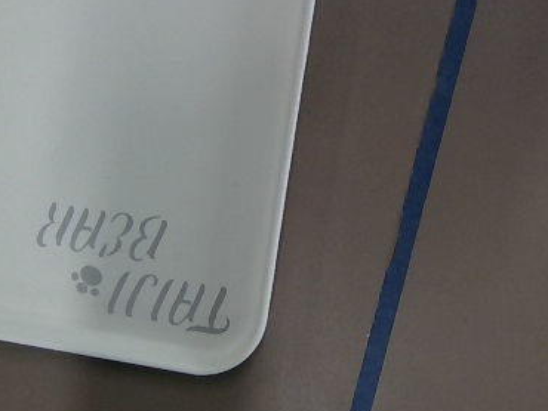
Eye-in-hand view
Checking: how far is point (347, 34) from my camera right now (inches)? about 13.1 in
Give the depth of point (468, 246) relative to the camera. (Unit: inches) about 13.2 in
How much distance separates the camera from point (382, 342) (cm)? about 34.3 cm
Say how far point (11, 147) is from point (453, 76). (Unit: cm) about 22.5 cm
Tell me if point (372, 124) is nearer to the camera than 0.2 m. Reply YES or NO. NO
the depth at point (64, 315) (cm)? about 35.9 cm
